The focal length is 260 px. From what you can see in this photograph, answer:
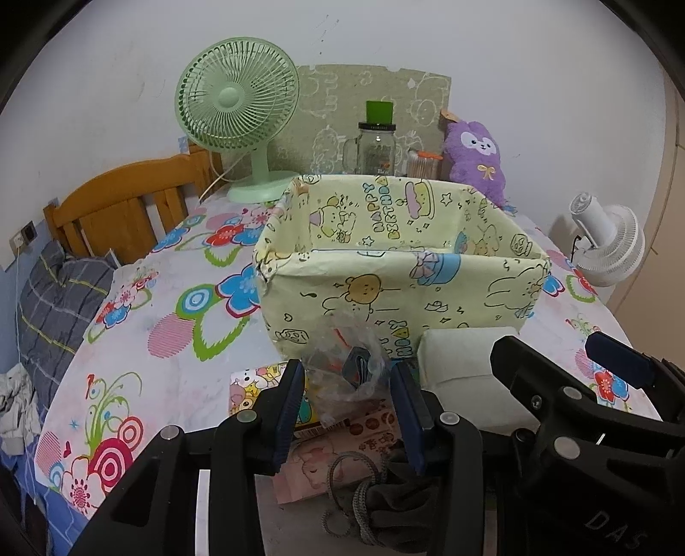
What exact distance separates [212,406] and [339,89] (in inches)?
24.60

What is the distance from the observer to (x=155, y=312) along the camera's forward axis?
236mm

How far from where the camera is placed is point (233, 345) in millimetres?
210

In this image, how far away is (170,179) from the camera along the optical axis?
21.00 inches

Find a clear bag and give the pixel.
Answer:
(347, 377)

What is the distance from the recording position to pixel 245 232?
0.365 metres

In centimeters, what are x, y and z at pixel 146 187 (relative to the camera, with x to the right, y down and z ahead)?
(-56.1, -31.4, 53.8)

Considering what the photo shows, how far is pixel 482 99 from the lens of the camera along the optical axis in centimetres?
43.6

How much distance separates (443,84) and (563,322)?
56.3 cm

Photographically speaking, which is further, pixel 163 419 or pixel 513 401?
pixel 163 419

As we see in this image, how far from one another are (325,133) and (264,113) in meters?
0.238

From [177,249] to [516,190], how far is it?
32.17 inches

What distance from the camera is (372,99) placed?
46.7cm

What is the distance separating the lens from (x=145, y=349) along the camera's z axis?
0.198 metres

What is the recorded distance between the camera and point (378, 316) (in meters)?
0.160

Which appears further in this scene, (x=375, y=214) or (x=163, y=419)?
(x=375, y=214)

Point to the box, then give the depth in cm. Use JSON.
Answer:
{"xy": [398, 295], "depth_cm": 14.9}

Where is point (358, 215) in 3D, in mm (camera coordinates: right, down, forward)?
(14, -86, 263)

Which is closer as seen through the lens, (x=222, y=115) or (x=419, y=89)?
(x=222, y=115)
